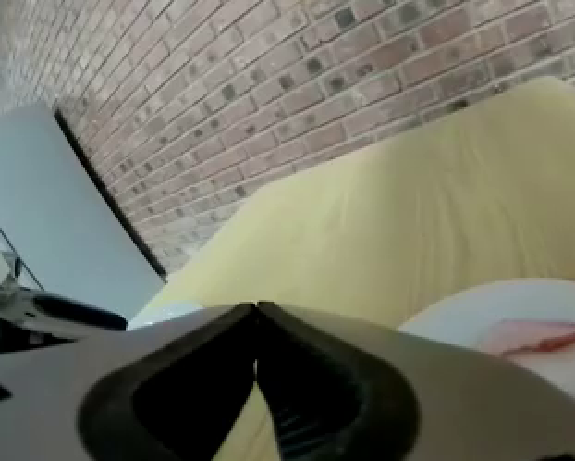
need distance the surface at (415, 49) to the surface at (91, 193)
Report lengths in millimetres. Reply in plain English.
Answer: ~1458 millimeters
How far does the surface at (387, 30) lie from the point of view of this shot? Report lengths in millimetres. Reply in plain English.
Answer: Maybe 494 millimeters.
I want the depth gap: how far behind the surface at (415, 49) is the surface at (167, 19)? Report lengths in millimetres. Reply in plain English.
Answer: The gap is 119 millimeters.
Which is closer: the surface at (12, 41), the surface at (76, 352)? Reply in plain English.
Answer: The surface at (76, 352) is closer.
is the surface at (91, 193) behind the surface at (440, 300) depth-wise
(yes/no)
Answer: yes
